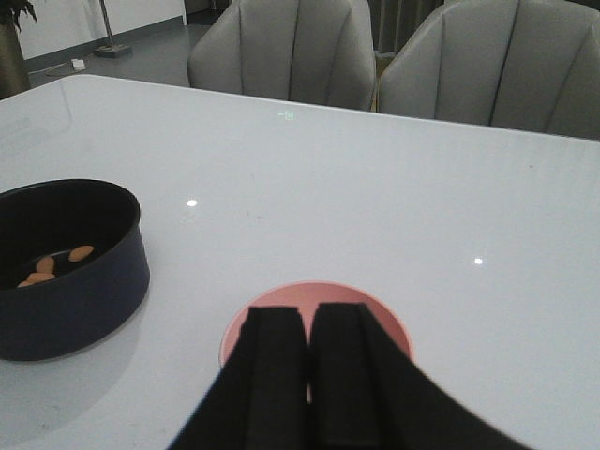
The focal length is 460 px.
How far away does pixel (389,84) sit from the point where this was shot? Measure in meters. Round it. 1.01 m
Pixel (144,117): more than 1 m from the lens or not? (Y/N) N
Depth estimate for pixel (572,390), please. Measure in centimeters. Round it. 36 cm
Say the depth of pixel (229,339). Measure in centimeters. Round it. 34 cm
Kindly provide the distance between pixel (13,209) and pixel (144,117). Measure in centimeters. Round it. 43 cm
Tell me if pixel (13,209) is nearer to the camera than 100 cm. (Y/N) Y
